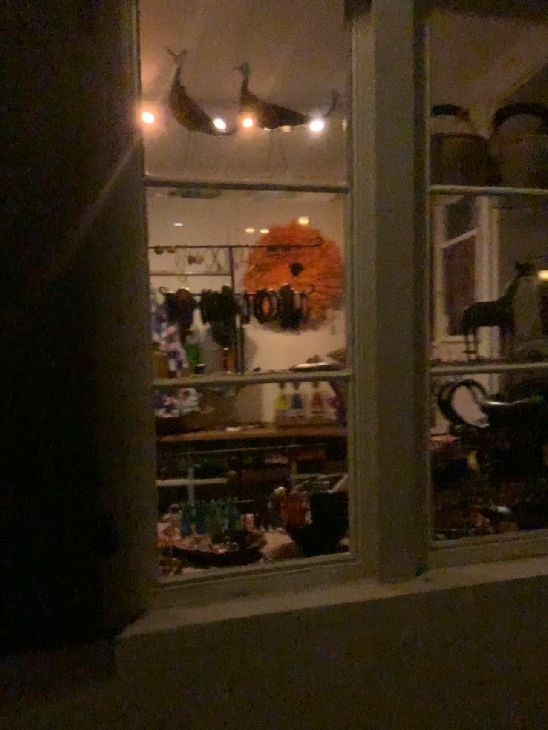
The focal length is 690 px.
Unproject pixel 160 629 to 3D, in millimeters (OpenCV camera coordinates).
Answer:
(-254, 594, 1544)

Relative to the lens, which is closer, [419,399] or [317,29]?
[419,399]

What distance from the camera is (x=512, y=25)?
2.65m

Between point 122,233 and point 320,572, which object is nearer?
point 122,233

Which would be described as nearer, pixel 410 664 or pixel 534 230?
pixel 410 664

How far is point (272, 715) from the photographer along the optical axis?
162cm

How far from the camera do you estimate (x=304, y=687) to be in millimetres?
1635

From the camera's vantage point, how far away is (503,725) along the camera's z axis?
180cm

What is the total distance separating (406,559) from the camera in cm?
176

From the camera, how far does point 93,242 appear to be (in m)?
1.46

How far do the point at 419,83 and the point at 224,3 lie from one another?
3.13ft

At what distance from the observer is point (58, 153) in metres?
1.39

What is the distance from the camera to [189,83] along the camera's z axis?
9.82 ft

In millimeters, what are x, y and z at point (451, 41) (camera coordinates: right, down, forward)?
(693, -1260, 2671)

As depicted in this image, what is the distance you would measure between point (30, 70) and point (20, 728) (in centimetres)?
135

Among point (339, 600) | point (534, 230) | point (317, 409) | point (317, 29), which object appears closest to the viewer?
point (339, 600)

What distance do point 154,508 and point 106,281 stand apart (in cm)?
54

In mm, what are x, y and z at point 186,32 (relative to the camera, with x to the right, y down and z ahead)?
(-322, -1222, 2527)

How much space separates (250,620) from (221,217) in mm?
3446

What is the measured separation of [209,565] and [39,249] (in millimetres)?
863

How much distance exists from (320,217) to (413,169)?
3002 millimetres

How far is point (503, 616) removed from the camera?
5.84 ft

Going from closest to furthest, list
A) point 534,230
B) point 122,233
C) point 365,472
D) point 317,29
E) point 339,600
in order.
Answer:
1. point 122,233
2. point 339,600
3. point 365,472
4. point 317,29
5. point 534,230
